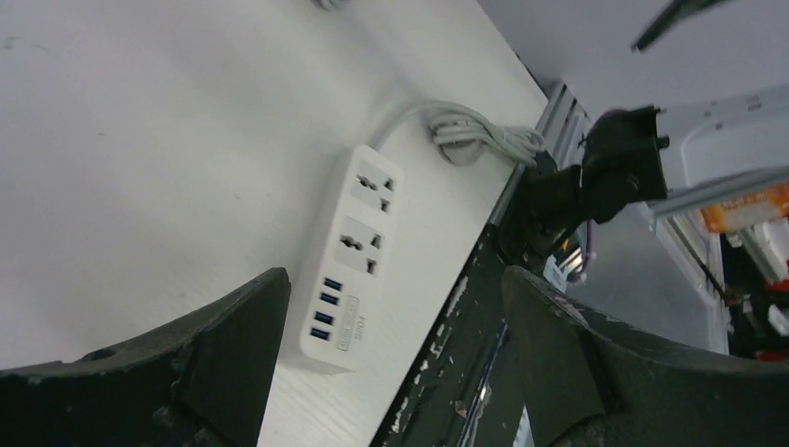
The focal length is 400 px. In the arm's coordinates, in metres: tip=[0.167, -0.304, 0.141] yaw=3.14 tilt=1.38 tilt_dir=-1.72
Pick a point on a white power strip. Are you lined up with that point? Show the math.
White power strip: pixel (335, 297)
Spot straight below the gripper: (268, 331)
Error right in the picture ≈ 0.028 m
Error up in the picture ≈ 0.019 m
Picture right, in the arm's axes = (cos(yaw), sin(yaw)) = (cos(3.14), sin(3.14)) = (-1.000, 0.002)
Picture up, in the arm's axes = (-sin(yaw), cos(yaw)) = (-0.002, -1.000)
Move = error right × picture right + error up × picture up = 0.028 × (-1.000, 0.002) + 0.019 × (-0.002, -1.000) = (-0.028, -0.019) m
Goal = tip + move = (0.167, -0.304) + (-0.028, -0.019) = (0.139, -0.323) m
Distance to move = √((-0.028)² + (-0.019)²) = 0.034 m
Lined up (within 0.02 m)? 0.034 ≥ 0.02, so no
